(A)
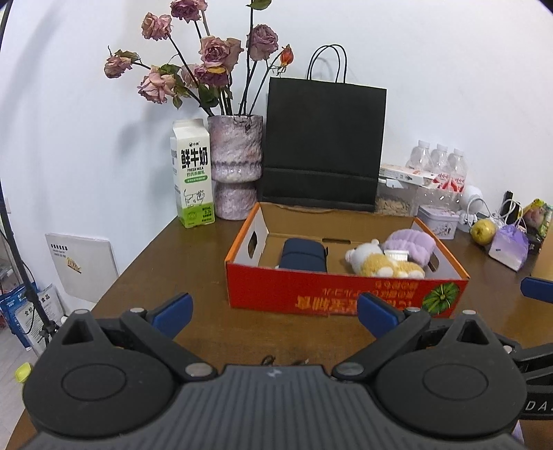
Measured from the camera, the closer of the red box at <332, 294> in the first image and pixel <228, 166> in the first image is the red box at <332, 294> in the first image.
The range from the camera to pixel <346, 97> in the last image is 0.471 meters.
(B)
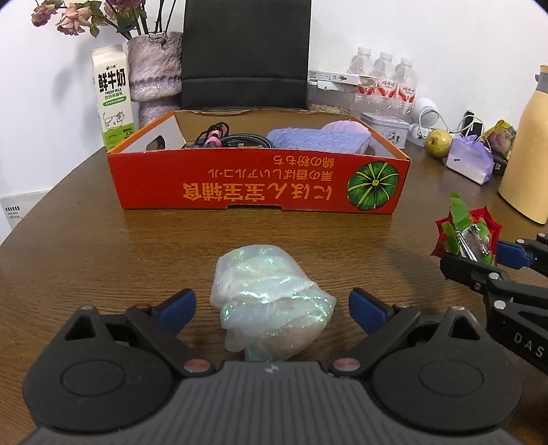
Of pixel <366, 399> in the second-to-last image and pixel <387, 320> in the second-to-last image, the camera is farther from pixel <387, 320> in the second-to-last image.
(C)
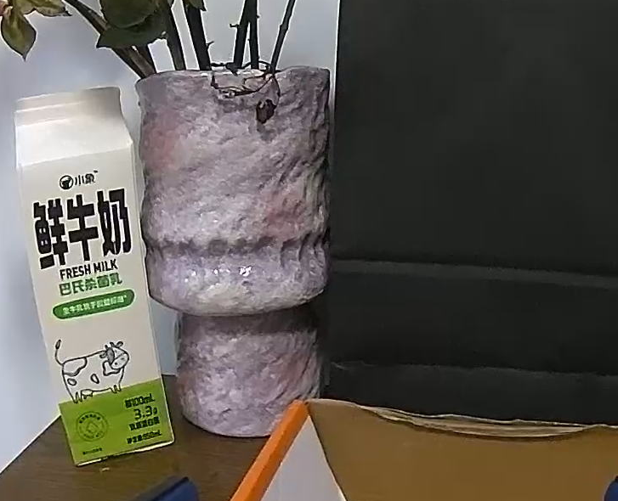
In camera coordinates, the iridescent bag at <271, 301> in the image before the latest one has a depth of 0.114 meters.
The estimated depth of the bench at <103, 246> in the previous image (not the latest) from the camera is 0.215 meters.
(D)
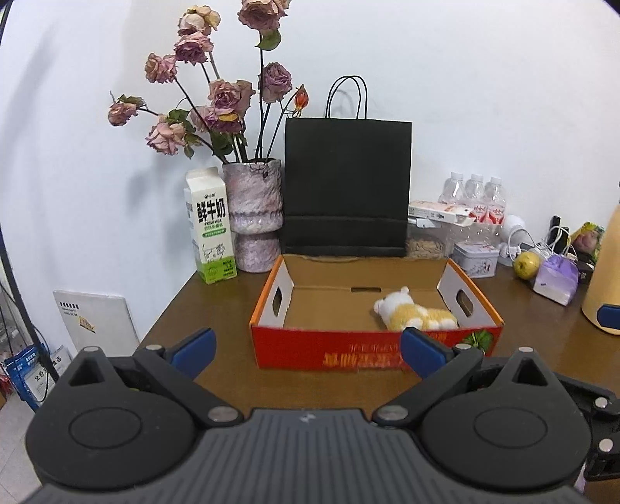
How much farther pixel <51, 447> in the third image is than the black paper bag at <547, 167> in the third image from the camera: 0.074 meters.
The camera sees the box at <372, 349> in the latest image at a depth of 0.331 meters.
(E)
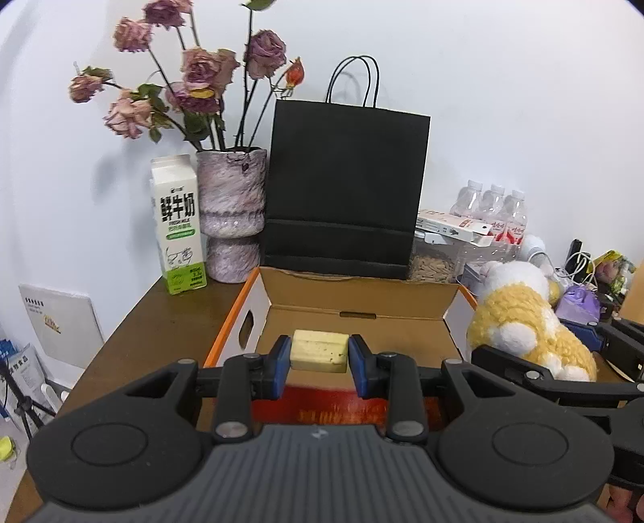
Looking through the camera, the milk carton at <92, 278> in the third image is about 0.368 meters away.
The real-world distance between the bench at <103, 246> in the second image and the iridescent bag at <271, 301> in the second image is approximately 0.198 meters.
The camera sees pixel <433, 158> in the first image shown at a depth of 0.590 meters.
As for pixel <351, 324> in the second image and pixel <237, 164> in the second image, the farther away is pixel <237, 164> in the second image.
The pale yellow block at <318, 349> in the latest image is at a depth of 0.139 meters.
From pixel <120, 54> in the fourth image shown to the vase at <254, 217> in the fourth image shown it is 0.641 meters.
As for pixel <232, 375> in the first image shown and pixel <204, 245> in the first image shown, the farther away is pixel <204, 245> in the first image shown.
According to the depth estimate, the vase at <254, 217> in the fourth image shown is 0.573 meters from the camera.
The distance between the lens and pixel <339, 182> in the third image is 0.367 meters.
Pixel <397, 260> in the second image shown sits 0.218 meters from the camera.
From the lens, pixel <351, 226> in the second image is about 0.258 meters away.
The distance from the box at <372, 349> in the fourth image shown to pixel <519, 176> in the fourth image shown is 0.680 meters.
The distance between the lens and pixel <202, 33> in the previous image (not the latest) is 0.363 meters.
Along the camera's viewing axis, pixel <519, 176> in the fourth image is 0.624 meters out.
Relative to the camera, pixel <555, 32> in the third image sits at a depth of 0.317 meters.
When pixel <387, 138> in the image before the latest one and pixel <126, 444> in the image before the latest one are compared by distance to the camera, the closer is pixel <126, 444> in the image before the latest one.
